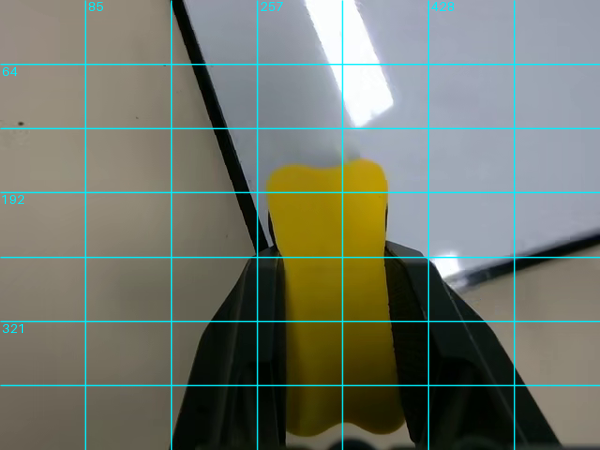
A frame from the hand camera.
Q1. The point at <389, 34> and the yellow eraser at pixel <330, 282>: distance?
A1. 0.085 m

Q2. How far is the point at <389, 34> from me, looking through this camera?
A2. 0.118 m

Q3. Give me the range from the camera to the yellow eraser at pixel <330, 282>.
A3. 0.086 m

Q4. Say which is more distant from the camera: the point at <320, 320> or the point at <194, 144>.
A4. the point at <194, 144>

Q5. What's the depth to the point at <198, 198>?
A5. 0.122 m

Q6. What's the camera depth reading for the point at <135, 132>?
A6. 0.118 m

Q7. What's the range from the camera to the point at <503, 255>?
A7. 0.118 m

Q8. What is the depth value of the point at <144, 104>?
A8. 0.120 m

